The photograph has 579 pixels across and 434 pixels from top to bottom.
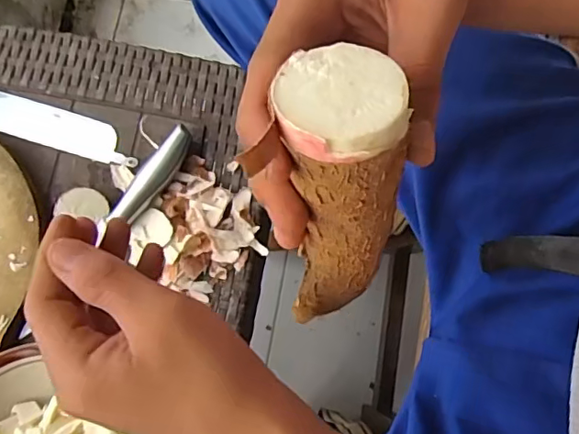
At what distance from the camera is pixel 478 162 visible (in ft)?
1.10

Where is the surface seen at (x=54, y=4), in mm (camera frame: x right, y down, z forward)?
(-405, -367, 929)

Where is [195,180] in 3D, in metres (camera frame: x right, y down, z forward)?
(-0.083, -0.033, 0.474)

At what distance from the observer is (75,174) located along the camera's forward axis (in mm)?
486

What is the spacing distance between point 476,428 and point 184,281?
0.26m

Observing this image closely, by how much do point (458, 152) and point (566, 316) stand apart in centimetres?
11.6

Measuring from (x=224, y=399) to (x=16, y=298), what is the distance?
314 mm

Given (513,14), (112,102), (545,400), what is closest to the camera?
(513,14)

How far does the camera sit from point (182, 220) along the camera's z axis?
0.47m

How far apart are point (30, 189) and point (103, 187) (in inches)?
2.41

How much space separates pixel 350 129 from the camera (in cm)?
15.4

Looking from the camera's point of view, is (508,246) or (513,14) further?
(508,246)

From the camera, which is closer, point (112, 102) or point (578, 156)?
point (578, 156)

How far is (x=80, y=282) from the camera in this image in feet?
0.71

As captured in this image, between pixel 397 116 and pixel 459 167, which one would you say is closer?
pixel 397 116

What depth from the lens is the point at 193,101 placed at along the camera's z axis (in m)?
0.50

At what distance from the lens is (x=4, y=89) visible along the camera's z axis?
50.1 cm

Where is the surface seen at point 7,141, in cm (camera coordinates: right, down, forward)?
(-25.7, -6.8, 48.9)

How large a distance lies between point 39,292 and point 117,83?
32.3 centimetres

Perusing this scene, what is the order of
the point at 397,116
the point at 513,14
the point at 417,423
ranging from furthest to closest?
the point at 417,423 > the point at 513,14 > the point at 397,116

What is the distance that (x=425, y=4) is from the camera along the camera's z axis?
19.2 cm

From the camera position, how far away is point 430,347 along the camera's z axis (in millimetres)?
351

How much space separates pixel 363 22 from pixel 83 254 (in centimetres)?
14.6
